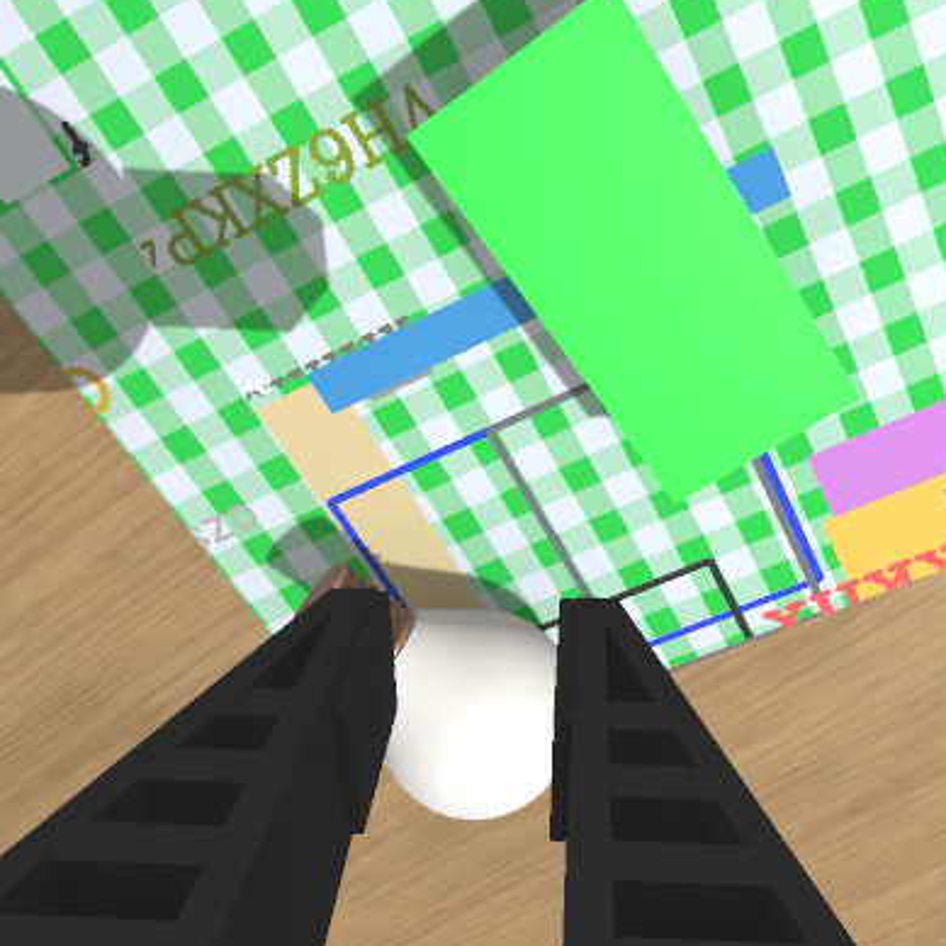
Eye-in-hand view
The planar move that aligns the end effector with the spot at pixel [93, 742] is 0.164 metres left and 0.176 metres down.
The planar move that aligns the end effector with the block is 0.022 metres right and 0.016 metres up.
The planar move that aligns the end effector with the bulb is 0.021 metres left and 0.108 metres down.
